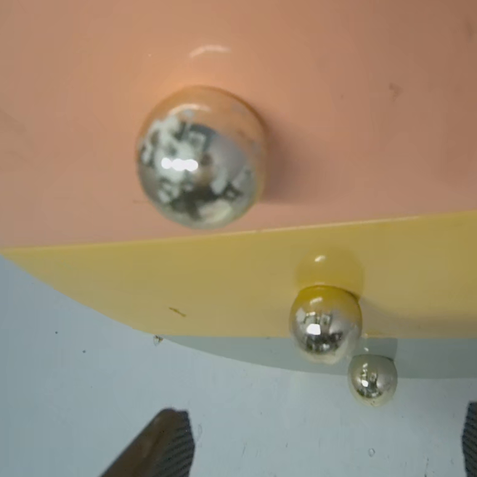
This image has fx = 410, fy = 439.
Q1. Looking at the metal knob at (x=203, y=137), how wide is it? (in centimetres)
A1. 1.8cm

Q2. Say the depth of the metal knob at (x=203, y=137). (in centimetres)
A2. 5.7cm

